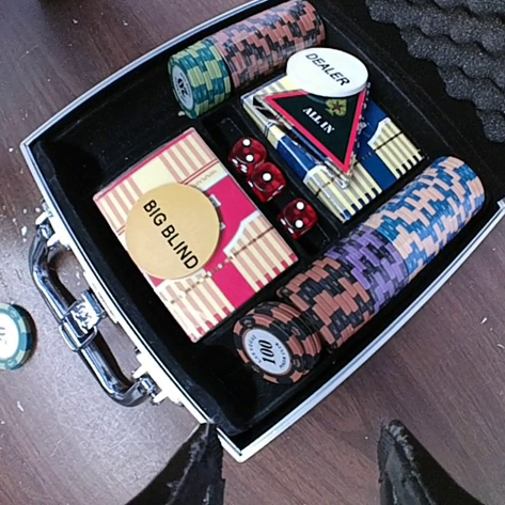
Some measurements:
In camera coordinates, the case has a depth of 0.19m.
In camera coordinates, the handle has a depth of 0.15m.
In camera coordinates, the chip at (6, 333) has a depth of 0.16m.
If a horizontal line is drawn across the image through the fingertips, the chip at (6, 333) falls above it.
